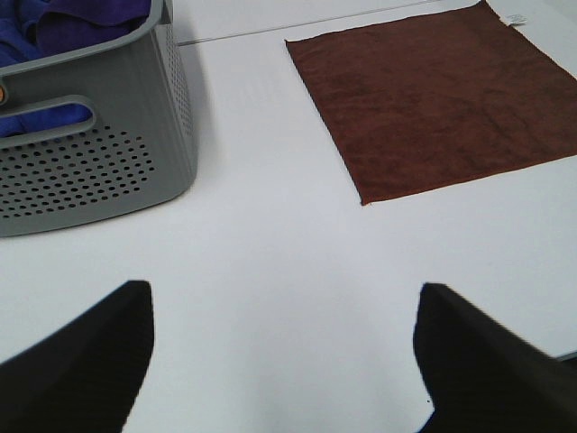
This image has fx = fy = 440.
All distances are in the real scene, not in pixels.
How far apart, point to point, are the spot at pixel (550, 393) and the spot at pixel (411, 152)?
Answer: 46.1 centimetres.
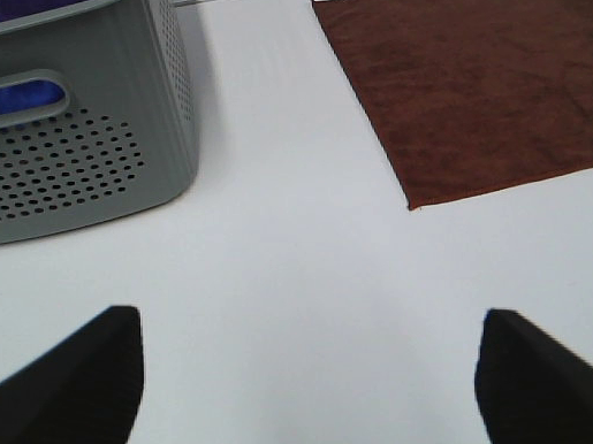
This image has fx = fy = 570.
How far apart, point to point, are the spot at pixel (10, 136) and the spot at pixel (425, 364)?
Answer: 31.3 centimetres.
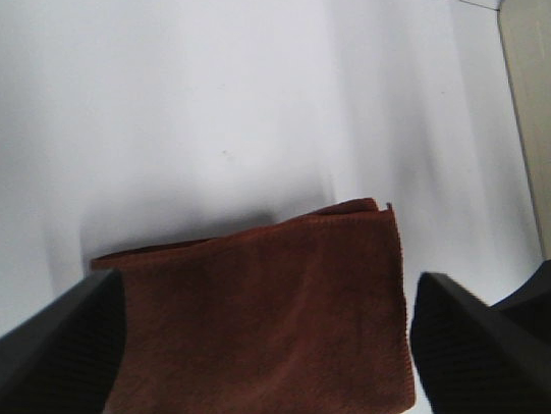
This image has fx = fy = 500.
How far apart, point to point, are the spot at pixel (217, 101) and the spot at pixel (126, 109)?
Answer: 5.3 centimetres.
